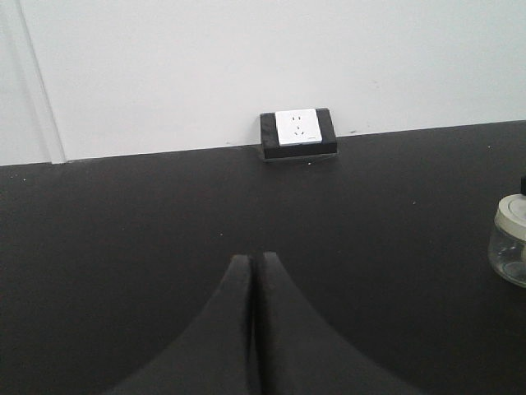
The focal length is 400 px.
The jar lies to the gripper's right.
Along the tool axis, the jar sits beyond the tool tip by 10 inches.
